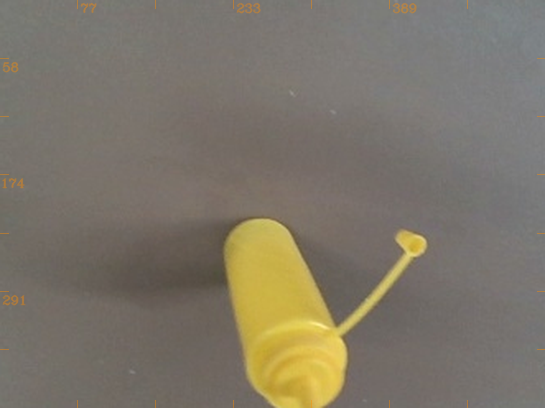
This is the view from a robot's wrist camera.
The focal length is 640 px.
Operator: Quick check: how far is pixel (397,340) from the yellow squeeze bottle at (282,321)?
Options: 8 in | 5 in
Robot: 8 in
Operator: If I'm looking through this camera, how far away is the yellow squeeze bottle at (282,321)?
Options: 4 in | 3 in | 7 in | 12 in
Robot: 12 in
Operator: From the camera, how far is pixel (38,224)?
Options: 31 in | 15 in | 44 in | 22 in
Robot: 15 in
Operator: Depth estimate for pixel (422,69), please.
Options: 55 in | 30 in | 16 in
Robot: 16 in
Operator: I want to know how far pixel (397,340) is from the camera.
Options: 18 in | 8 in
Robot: 18 in
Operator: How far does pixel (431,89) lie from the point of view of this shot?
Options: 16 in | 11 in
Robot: 16 in
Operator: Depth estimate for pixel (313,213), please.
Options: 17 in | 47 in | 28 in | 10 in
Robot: 17 in
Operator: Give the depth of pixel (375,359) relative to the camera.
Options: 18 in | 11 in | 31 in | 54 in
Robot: 18 in
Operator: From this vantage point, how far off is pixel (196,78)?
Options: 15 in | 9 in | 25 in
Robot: 15 in
